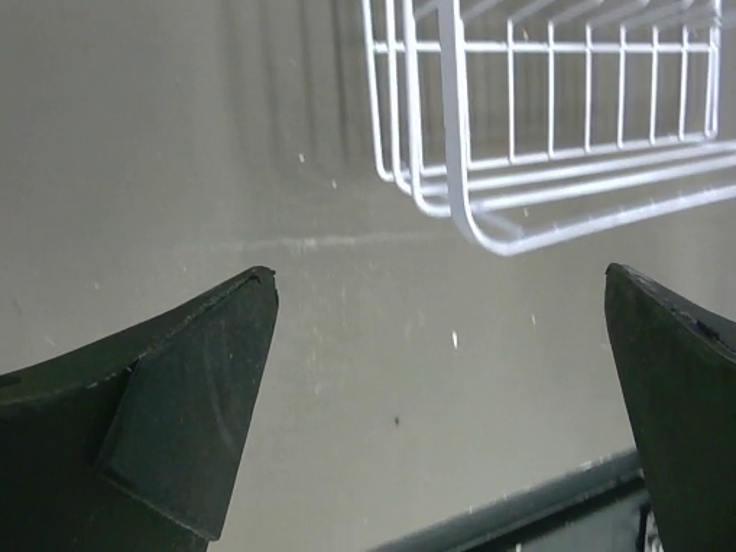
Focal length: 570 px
How far away is the rack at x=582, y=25 from the hand's fingertips?
(a) 0.262 metres
(b) 0.378 metres
Answer:
(a)
